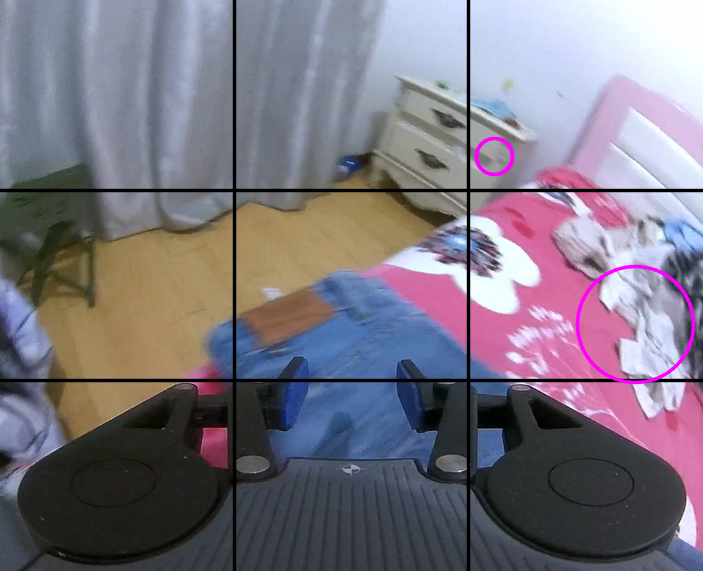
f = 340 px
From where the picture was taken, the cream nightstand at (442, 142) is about 1.218 m away.
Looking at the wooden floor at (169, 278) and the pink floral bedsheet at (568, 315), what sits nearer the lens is the pink floral bedsheet.
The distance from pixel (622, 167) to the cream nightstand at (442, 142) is 0.773 m.
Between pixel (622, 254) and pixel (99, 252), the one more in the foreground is pixel (622, 254).
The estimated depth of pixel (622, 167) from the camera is 0.976 m.
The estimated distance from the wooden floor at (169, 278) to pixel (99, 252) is 0.296 m.
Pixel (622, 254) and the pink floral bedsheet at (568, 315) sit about 0.286 m from each other.
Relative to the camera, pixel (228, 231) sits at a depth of 1.098 m.
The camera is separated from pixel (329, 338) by 0.240 m.
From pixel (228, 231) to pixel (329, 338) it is 0.974 m.
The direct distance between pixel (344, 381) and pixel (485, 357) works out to 0.169 m.
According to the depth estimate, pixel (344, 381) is 0.221 m from the camera.
